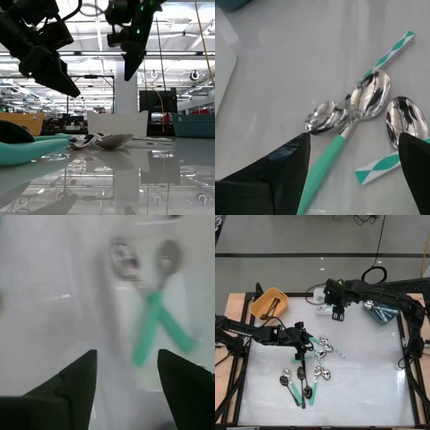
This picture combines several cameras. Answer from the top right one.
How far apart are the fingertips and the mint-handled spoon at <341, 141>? 9 cm.
